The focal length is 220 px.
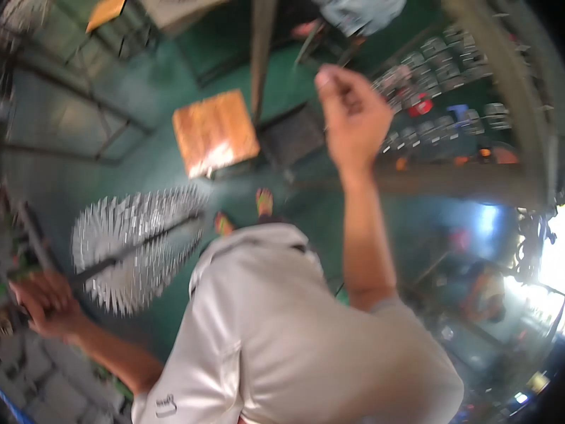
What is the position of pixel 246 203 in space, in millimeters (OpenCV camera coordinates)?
(-240, -55, 1421)

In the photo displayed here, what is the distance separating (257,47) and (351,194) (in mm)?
376

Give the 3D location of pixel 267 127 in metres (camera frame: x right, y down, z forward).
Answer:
(-0.070, -0.407, 0.995)

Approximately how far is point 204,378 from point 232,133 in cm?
82.9

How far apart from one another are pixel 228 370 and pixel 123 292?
0.28 meters

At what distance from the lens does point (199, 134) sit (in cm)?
80.2

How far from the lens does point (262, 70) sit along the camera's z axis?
1.613ft

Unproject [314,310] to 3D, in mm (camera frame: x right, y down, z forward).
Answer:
(35, 103, 210)

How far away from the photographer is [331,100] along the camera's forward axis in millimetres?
215

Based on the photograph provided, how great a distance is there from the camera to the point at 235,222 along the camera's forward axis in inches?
57.00

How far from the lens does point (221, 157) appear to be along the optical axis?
2.710 feet

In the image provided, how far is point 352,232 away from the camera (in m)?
0.32

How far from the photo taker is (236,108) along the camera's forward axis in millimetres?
808

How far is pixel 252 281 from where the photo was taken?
289mm

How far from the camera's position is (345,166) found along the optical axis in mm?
251
